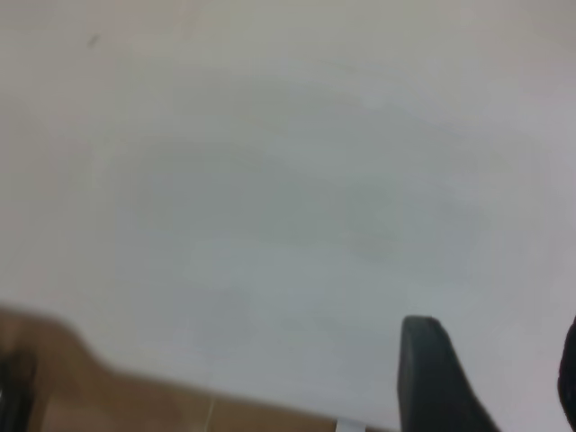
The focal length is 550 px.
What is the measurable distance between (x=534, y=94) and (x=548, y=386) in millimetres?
254

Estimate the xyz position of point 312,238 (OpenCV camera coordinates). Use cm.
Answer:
(2.4, 1.5, 44.3)

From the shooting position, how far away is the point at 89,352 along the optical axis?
407 millimetres

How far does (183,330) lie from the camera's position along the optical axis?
0.413 meters

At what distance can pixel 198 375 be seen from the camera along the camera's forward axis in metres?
0.402

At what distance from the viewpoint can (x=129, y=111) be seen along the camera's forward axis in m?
0.483

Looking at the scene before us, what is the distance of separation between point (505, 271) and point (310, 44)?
0.264 m

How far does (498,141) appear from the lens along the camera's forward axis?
1.566ft

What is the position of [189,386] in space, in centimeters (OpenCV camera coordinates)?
(-6.8, 12.1, 40.0)

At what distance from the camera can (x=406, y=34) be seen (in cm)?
51.6

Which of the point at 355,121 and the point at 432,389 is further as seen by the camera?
the point at 355,121

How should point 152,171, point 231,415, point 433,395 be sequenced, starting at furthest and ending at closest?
point 152,171
point 231,415
point 433,395

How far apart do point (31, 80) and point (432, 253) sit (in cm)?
37.8

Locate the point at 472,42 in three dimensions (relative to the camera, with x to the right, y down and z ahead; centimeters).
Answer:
(17.5, -16.5, 51.3)

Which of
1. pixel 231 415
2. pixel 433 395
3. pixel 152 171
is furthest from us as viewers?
pixel 152 171

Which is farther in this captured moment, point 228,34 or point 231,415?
point 228,34

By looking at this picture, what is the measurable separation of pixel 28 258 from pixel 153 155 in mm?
128

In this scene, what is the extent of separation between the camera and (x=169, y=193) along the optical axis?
45.5 centimetres

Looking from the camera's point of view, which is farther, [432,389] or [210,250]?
[210,250]

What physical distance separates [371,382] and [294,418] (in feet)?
0.200

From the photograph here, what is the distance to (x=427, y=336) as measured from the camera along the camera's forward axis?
11.2 cm

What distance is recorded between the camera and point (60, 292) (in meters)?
0.422

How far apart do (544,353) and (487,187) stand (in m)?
0.138
